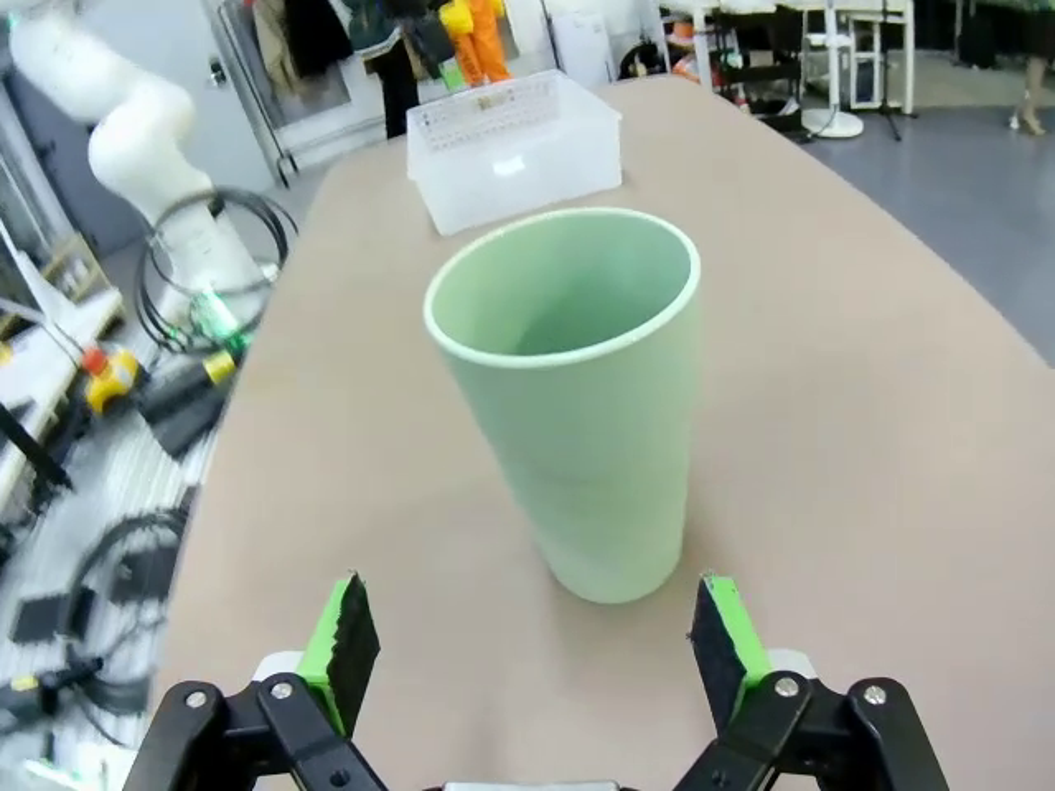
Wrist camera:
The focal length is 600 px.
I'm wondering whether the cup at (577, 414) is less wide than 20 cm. yes
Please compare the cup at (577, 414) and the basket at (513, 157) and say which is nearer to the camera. cup
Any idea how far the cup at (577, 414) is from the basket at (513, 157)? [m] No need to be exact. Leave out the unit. 0.42
